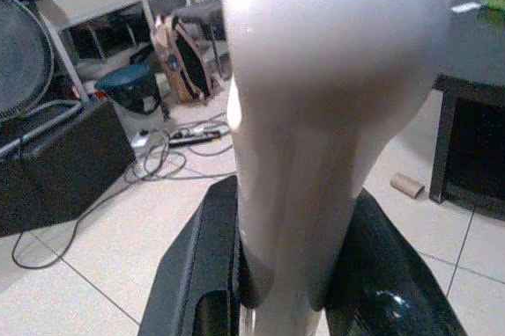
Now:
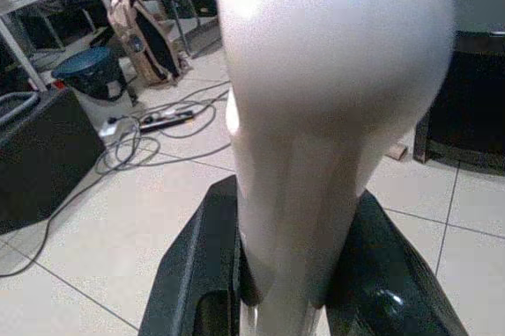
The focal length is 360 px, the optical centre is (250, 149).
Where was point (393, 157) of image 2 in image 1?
[408, 194]
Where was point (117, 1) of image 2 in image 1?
[161, 23]
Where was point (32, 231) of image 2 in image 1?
[61, 229]
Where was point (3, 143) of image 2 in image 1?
[46, 146]
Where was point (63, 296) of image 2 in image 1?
[84, 294]
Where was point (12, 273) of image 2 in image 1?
[40, 267]
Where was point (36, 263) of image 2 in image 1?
[62, 260]
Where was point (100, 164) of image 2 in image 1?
[129, 173]
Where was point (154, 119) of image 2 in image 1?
[183, 135]
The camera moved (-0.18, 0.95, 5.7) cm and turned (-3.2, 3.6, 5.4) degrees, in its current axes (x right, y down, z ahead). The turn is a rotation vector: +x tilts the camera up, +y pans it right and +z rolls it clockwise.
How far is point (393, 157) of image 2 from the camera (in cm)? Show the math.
Same point in image 1: (408, 194)
Lens distortion: small
Corrected for the turn = (408, 194) rotated by (3.2, -3.6, -5.4) degrees = (384, 159)
Disparity in x = 384 − 393 = -9 px, too small to triangulate
Depth ≈ 101.2 cm
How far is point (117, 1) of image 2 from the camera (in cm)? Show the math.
Same point in image 1: (161, 23)
Lens distortion: small
Corrected for the turn = (161, 23) rotated by (3.2, -3.6, -5.4) degrees = (121, 8)
Disparity in y = 8 − 1 = 7 px, too small to triangulate
Depth ≈ 156.3 cm
